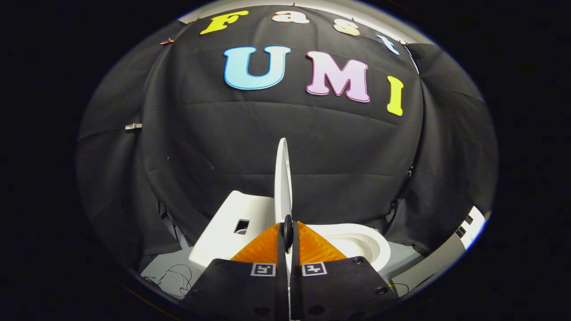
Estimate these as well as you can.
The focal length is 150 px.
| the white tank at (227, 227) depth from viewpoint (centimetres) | 32.7 |
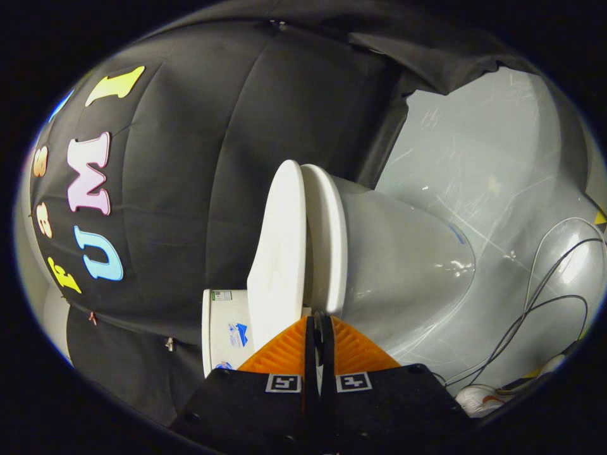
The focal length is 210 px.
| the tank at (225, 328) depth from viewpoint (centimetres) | 45.0 |
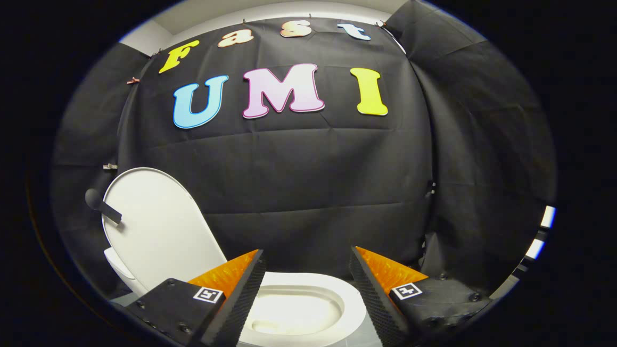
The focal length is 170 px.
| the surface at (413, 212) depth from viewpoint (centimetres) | 77.0 |
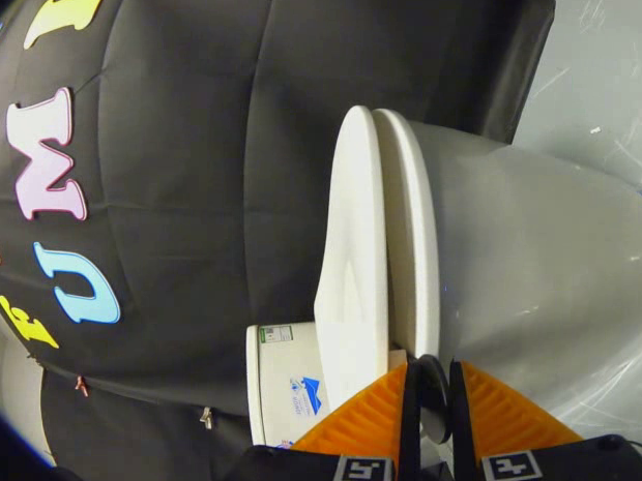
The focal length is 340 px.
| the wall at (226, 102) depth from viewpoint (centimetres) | 60.8 |
